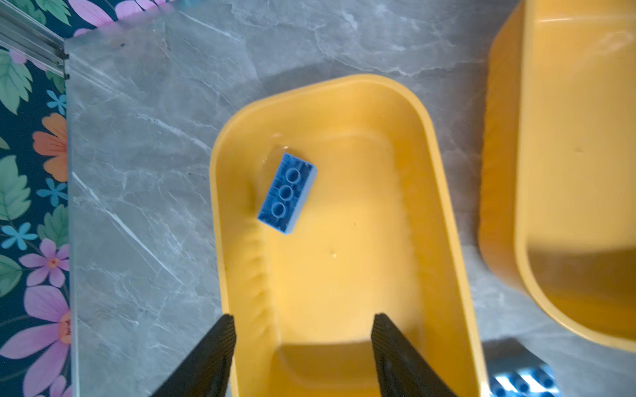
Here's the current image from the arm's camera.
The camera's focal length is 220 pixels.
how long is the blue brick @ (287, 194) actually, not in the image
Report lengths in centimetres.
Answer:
about 6.4 cm
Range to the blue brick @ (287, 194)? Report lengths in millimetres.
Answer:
about 204 mm
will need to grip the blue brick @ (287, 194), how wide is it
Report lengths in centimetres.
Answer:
about 3.4 cm
